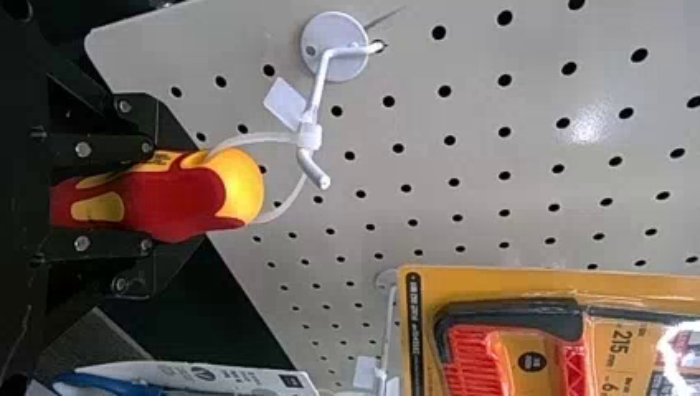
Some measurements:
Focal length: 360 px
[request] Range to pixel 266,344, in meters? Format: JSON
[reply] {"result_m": 0.428}
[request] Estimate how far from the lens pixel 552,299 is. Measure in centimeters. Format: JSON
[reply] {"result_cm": 17.6}
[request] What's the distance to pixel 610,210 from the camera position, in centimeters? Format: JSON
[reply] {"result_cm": 21.6}
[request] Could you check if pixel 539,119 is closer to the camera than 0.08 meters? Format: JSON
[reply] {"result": false}
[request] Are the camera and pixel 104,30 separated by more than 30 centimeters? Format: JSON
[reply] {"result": false}
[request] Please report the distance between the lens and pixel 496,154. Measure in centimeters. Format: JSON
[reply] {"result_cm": 20.2}
